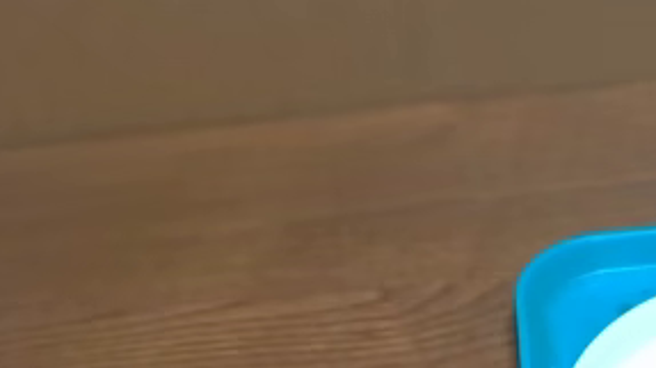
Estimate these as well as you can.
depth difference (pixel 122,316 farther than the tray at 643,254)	3.2 in
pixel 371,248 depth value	17.5 in
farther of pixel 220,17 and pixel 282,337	Pixel 220,17
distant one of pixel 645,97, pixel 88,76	Pixel 88,76
